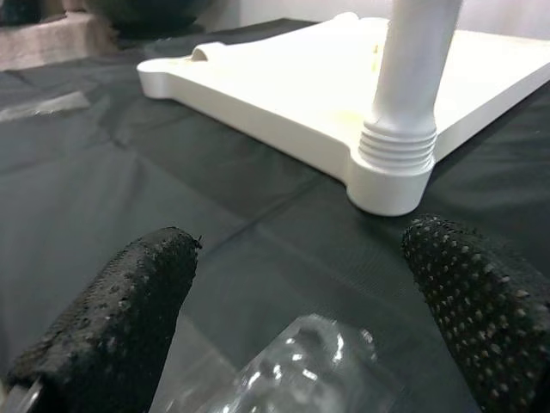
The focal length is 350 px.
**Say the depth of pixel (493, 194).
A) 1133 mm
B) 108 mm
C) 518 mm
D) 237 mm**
D

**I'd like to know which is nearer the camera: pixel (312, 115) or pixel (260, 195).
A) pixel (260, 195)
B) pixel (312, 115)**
A

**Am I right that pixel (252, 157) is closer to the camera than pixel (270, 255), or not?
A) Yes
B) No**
B

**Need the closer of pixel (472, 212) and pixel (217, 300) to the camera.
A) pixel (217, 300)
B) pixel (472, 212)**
A

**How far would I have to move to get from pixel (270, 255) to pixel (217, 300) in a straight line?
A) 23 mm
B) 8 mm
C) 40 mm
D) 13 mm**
C

